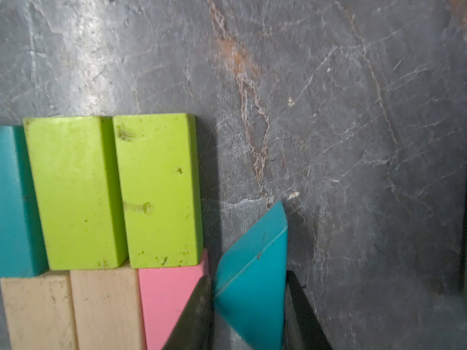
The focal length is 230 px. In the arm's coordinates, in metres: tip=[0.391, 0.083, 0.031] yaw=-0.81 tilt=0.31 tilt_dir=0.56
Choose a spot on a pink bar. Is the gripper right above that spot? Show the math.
Pink bar: pixel (166, 303)
Going straight down, the gripper lands at: (245, 294)
Error right in the image ≈ -0.034 m
Error up in the image ≈ -0.009 m
Image right, in the arm's axes = (cos(yaw), sin(yaw)) = (cos(-0.81), sin(-0.81)) = (0.689, -0.724)
Image up, in the arm's axes = (-sin(yaw), cos(yaw)) = (0.724, 0.689)
Move = error right × image right + error up × image up = -0.034 × (0.689, -0.724) + (-0.009) × (0.724, 0.689) = (-0.030, 0.018) m
New position = tip + move = (0.391, 0.083) + (-0.030, 0.018) = (0.361, 0.101) m
Distance to move = √((-0.030)² + 0.018²) = 0.035 m
Lined up (within 0.02 m)? 0.035 ≥ 0.02, so no
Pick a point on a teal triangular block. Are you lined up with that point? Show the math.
Teal triangular block: pixel (254, 285)
Going straight down, the gripper lands at: (245, 294)
Error right in the image ≈ 0.003 m
Error up in the image ≈ 0.013 m
Image right, in the arm's axes = (cos(yaw), sin(yaw)) = (cos(-0.81), sin(-0.81)) = (0.689, -0.724)
Image up, in the arm's axes = (-sin(yaw), cos(yaw)) = (0.724, 0.689)
Move = error right × image right + error up × image up = 0.003 × (0.689, -0.724) + 0.013 × (0.724, 0.689) = (0.011, 0.007) m
New position = tip + move = (0.391, 0.083) + (0.011, 0.007) = (0.402, 0.090) m
Distance to move = √(0.011² + 0.007²) = 0.013 m
Lined up (within 0.02 m)? 0.013 < 0.02, so yes
